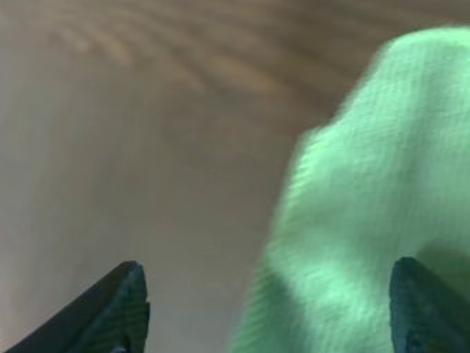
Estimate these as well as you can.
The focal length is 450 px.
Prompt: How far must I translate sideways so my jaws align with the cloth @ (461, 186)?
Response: Right: 0.057m

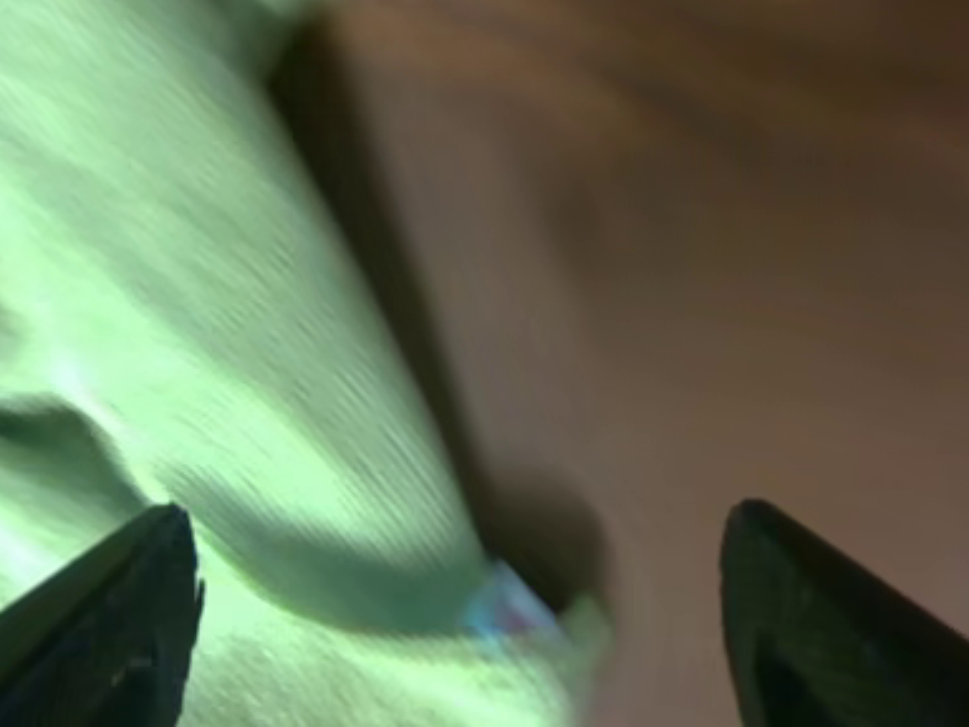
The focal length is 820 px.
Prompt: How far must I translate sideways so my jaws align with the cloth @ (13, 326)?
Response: Left: 0.105m

